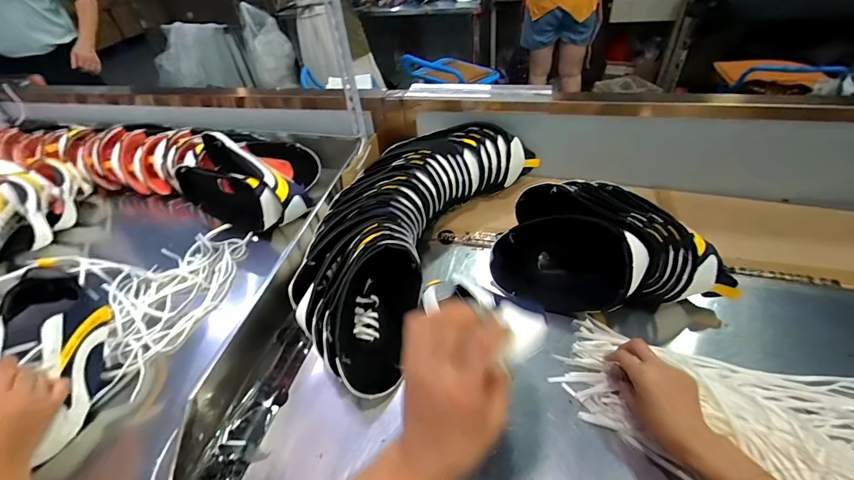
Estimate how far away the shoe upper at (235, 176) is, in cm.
77.3
